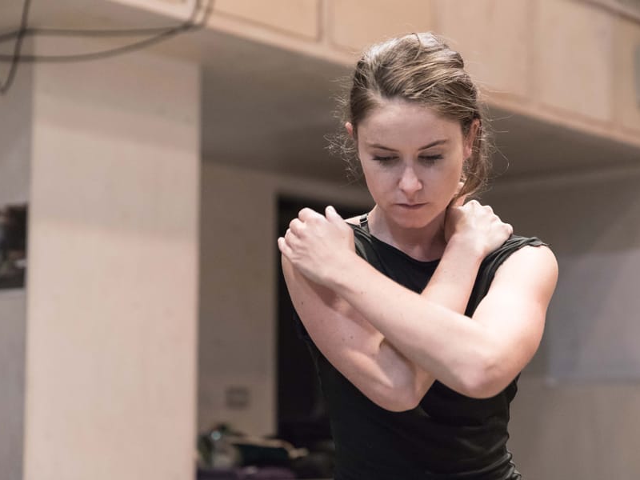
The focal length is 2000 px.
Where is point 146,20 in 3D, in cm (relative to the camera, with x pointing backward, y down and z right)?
(-658, -72, -57)

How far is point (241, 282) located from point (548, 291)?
27.3 ft

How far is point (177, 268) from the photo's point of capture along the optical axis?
24.0 feet

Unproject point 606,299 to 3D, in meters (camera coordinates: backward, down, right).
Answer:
(-11.40, 0.34, 1.63)

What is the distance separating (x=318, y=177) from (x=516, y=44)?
3.27 m

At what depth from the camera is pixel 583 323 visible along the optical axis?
1159 cm

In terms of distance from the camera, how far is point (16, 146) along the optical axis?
6.63 meters

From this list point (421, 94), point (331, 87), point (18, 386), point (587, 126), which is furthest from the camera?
point (587, 126)

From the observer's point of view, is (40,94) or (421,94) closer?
(421,94)

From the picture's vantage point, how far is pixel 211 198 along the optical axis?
11.0 metres

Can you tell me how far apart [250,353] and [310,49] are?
418 cm

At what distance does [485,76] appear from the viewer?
864 cm

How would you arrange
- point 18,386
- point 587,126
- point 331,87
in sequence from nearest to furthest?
1. point 18,386
2. point 331,87
3. point 587,126

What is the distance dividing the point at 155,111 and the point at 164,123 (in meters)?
0.07

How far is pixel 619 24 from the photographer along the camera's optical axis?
10.2 metres

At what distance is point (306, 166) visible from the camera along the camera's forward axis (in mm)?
11461

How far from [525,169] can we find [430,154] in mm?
8824

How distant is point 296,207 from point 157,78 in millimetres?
4932

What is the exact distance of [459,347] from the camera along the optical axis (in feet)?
8.44

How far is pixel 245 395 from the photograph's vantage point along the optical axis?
11046 mm

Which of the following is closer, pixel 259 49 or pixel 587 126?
pixel 259 49

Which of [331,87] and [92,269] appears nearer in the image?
[92,269]

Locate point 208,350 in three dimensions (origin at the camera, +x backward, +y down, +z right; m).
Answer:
(-10.81, 0.59, -0.60)
